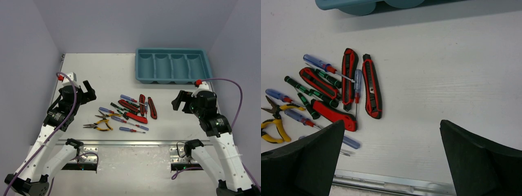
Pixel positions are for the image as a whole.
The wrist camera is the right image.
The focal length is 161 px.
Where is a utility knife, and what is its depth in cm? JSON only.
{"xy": [371, 85], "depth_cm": 37.3}
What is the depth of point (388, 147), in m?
0.365
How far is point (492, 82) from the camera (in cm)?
31.8
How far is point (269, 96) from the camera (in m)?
0.481
